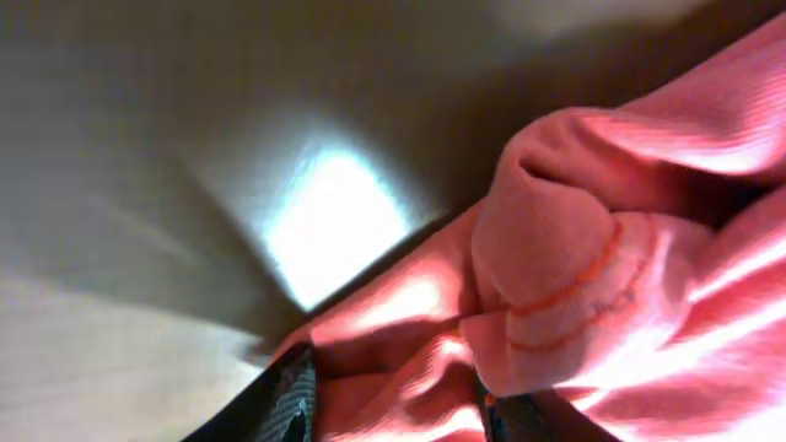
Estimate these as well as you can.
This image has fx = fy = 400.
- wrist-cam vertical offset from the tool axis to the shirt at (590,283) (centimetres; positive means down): -3.4
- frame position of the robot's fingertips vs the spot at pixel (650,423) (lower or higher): higher
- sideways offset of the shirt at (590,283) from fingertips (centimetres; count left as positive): -3.3
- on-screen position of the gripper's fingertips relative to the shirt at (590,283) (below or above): below
